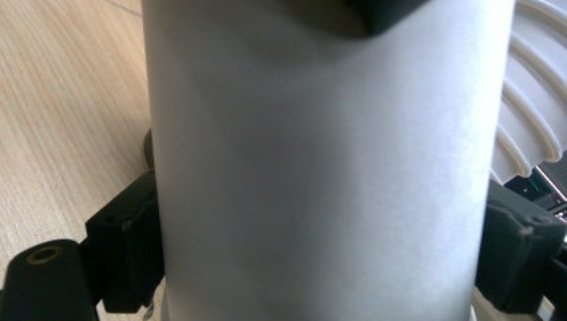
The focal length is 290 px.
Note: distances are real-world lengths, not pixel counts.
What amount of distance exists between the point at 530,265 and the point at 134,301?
0.291 ft

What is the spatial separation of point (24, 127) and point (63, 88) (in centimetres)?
5.3

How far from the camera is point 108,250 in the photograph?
6.3cm

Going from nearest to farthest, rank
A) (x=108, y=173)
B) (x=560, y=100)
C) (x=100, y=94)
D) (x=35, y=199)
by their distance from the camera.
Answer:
(x=560, y=100), (x=35, y=199), (x=108, y=173), (x=100, y=94)

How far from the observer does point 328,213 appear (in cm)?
4.9

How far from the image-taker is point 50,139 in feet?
0.616

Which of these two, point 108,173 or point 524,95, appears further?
point 108,173

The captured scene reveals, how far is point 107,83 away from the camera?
0.260 m

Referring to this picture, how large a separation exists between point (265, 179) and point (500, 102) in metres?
0.142

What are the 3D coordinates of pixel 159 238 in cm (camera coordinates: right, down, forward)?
(-3.1, 2.0, 7.3)

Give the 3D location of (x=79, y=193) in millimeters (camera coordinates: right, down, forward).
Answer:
(-126, 21, 179)

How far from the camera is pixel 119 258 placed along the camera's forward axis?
63mm

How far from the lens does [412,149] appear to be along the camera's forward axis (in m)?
0.048

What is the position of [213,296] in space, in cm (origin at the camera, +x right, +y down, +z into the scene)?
(-1.4, 2.8, 5.9)

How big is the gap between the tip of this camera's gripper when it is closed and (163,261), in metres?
0.058

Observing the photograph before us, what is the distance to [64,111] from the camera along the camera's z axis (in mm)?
210

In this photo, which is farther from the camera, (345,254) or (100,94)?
(100,94)

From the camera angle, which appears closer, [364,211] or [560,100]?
[364,211]

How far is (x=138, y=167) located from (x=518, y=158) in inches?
9.57

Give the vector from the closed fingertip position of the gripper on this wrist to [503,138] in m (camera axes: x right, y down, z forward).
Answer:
(0.097, -0.017, 0.026)

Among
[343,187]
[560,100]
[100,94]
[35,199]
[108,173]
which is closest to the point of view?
[343,187]

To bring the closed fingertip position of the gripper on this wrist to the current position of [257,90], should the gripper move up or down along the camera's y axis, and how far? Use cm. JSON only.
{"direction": "up", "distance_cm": 1.7}

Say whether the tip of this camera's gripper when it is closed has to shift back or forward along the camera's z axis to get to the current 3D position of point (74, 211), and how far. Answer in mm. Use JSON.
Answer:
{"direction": "forward", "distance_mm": 58}

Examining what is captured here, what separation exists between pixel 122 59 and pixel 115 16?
8.7 centimetres

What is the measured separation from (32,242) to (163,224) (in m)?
0.133

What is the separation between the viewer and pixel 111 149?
8.61 inches

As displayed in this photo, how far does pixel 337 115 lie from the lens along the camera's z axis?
4.5 cm
